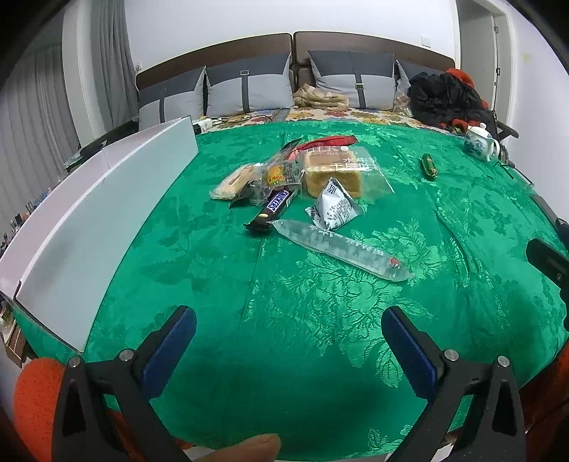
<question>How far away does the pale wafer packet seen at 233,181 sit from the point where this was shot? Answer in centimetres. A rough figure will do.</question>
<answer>About 31 centimetres.</answer>
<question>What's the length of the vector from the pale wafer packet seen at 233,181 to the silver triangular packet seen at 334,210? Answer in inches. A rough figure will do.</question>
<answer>Just about 6 inches.</answer>
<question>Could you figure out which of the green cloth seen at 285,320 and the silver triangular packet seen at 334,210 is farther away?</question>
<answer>The silver triangular packet, it's more distant.</answer>
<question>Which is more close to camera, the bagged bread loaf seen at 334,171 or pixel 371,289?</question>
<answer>It looks like pixel 371,289 is nearer.</answer>
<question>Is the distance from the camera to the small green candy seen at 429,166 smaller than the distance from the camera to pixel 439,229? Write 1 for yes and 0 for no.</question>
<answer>0</answer>
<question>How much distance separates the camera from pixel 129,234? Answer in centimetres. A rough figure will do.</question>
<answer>The camera is 25 centimetres from pixel 129,234.</answer>
